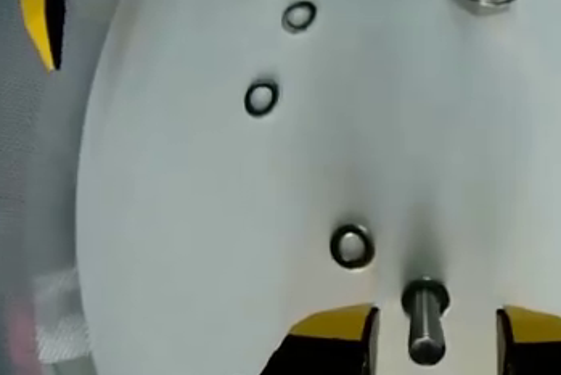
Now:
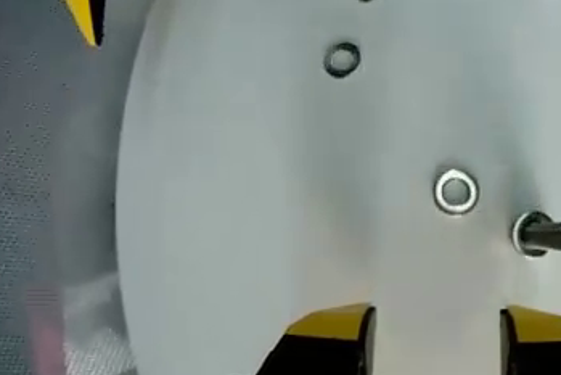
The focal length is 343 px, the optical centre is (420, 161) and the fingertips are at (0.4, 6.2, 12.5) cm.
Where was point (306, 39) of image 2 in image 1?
[235, 71]
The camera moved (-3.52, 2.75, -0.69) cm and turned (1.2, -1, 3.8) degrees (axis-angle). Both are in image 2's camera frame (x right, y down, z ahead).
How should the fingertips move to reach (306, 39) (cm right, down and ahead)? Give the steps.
In image 1: (235, 71)
Lens distortion: too large to triangulate
Estimated depth ≈ 16.1 cm
Right of the camera ≈ -5.8 cm
Down from the camera ≈ -6.3 cm
Offset = (right, down, depth) - fingertips = (-5.8, -6.3, 16.1) - (0.4, 6.2, 12.5) = (-6.2, -12.5, 3.6) cm
If I closed now, would that point be between the fingertips? no
